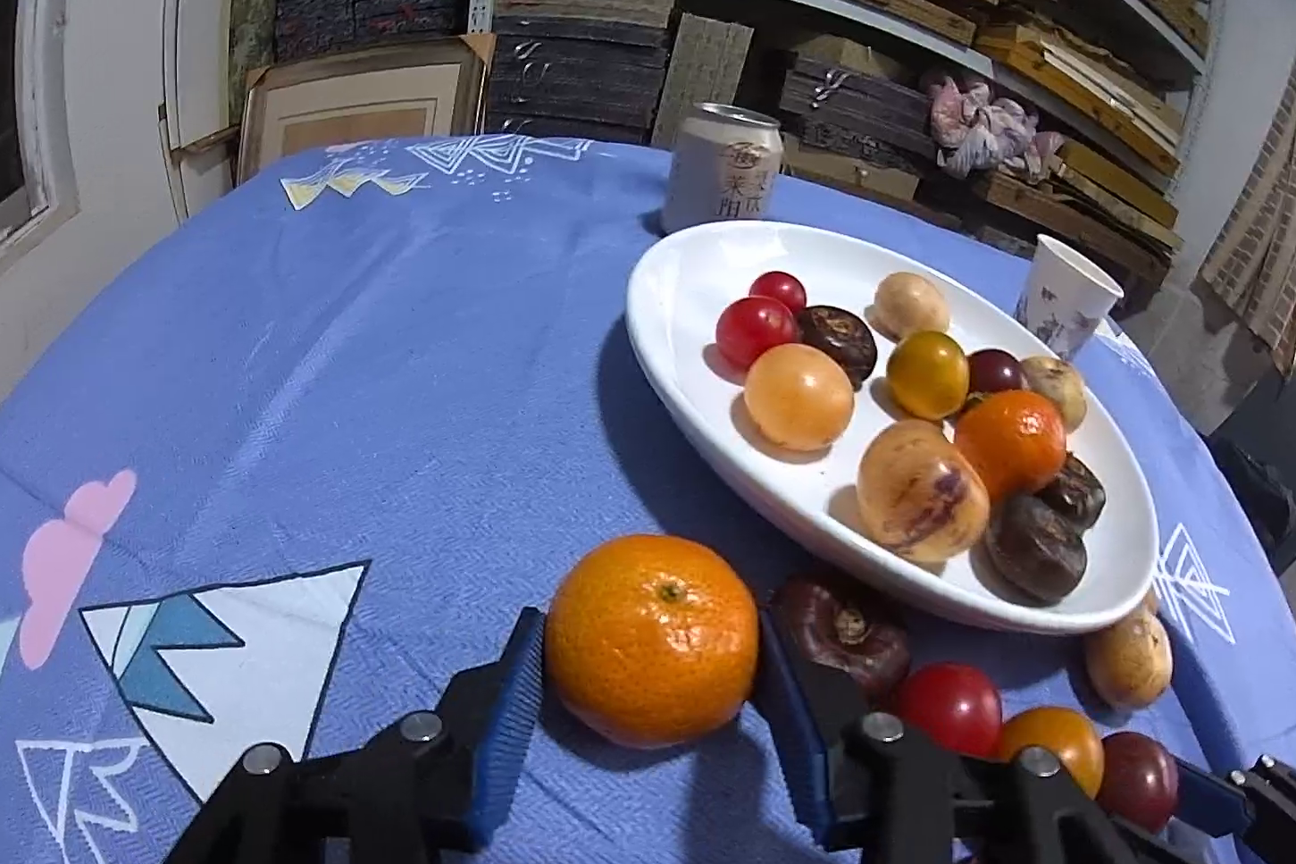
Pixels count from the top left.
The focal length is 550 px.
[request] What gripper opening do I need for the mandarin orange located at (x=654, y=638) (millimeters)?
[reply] 43 millimeters
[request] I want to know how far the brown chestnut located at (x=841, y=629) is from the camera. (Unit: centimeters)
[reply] 12.8 centimeters
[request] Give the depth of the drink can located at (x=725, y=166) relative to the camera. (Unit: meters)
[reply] 0.269 meters
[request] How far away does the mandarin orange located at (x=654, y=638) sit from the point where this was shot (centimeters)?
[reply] 9.9 centimeters
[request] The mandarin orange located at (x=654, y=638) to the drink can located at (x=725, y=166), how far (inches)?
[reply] 10.7 inches
